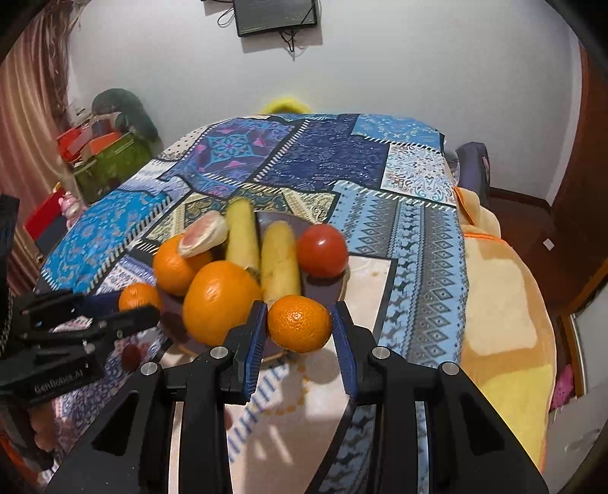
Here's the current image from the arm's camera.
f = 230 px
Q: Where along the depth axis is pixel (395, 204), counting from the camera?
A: Approximately 0.303 m
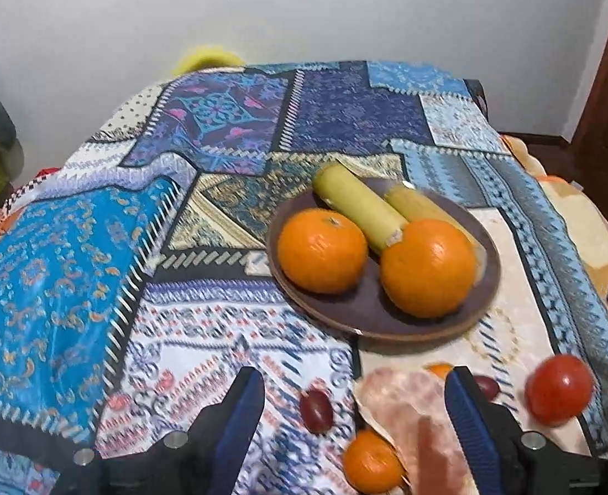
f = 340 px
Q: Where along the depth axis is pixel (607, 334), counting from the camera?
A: Approximately 0.206 m
